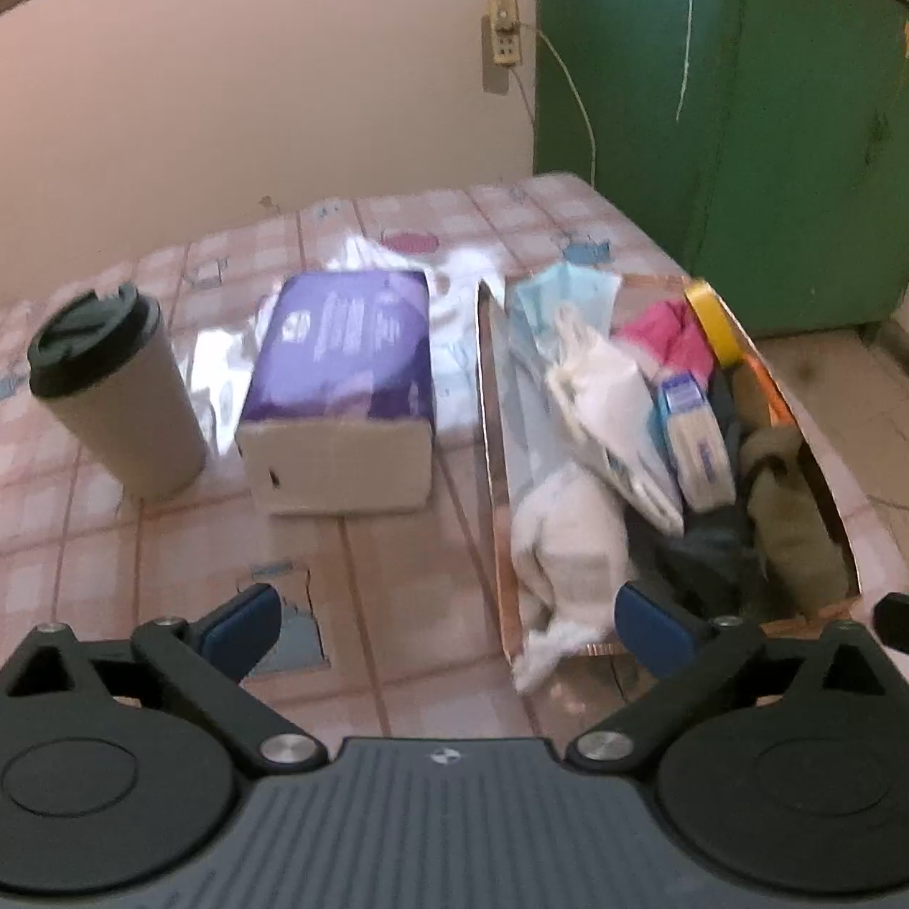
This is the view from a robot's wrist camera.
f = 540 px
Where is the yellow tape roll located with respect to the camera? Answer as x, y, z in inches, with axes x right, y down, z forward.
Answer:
(6.3, -3.5, 11.5)
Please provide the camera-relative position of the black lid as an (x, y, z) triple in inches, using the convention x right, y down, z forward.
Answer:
(-7.0, -2.5, 8.6)
